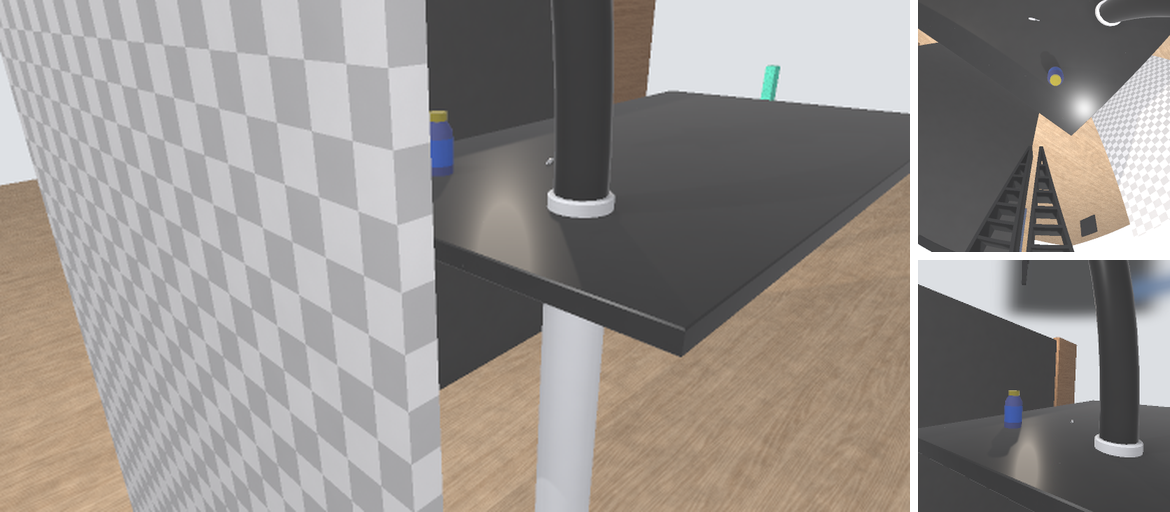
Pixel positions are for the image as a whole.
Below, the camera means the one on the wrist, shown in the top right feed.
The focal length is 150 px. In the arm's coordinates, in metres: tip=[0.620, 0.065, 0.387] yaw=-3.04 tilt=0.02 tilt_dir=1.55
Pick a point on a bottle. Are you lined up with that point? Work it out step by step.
Bottle: at (1055, 76)
Where the gripper would land: (1049, 73)
Gap right in the image ≈ 0.017 m
Gap up in the image ≈ -0.003 m
Image right, in the arm's axes = (cos(yaw), sin(yaw)) = (cos(-3.04), sin(-3.04)) = (-0.995, -0.101)
Image up, in the arm's axes = (-sin(yaw), cos(yaw)) = (0.101, -0.995)
Move = gap right * image right + gap up * image up = 0.017 * (-0.995, -0.101) + (-0.003) * (0.101, -0.995) = (-0.017, 0.001) m
Target = tip + move = (0.620, 0.065) + (-0.017, 0.001) = (0.603, 0.066) m
Length of the move = sqrt((-0.017)^2 + 0.001^2) = 0.017 m
Lined up (within 0.02 m)? 0.017 < 0.02, so yes
